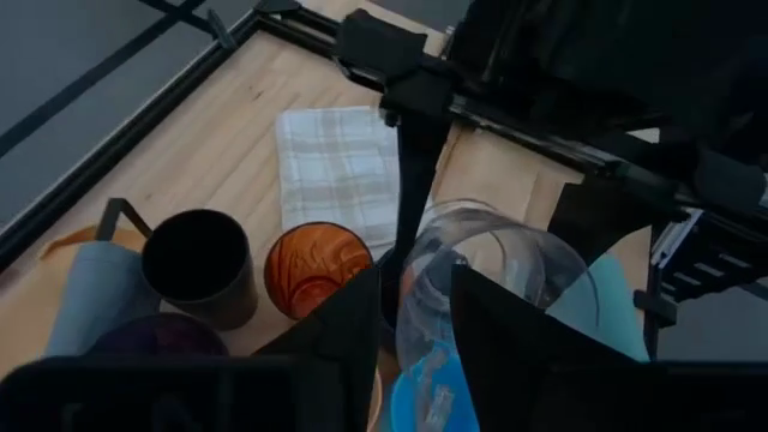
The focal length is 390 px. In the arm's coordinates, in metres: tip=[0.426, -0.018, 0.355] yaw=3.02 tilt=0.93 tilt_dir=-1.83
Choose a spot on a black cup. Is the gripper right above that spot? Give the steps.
Black cup: pixel (196, 253)
Where the gripper would land: (335, 418)
Error right in the image ≈ -0.135 m
Error up in the image ≈ 0.109 m
Image right, in the arm's axes = (cos(yaw), sin(yaw)) = (cos(3.02), sin(3.02)) = (-0.993, 0.121)
Image up, in the arm's axes = (-sin(yaw), cos(yaw)) = (-0.121, -0.993)
Move = error right × image right + error up × image up = -0.135 × (-0.993, 0.121) + 0.109 × (-0.121, -0.993) = (0.121, -0.125) m
New position = tip + move = (0.426, -0.018) + (0.121, -0.125) = (0.547, -0.143) m
Length of the move = √(0.121² + (-0.125)²) = 0.174 m
Lined up (within 0.02 m)? 0.174 ≥ 0.02, so no
